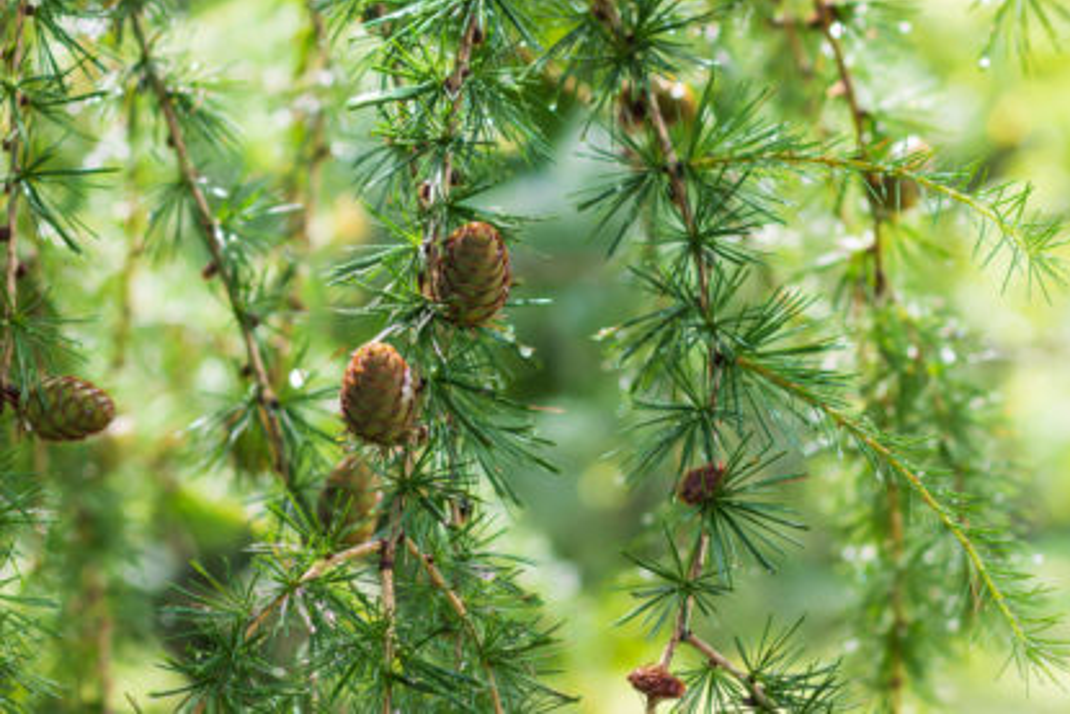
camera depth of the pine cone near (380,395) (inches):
14
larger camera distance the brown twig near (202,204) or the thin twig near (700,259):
brown twig
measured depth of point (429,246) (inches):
14
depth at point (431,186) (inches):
14
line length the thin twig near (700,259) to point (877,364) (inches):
5
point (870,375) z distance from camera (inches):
19
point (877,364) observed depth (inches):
19
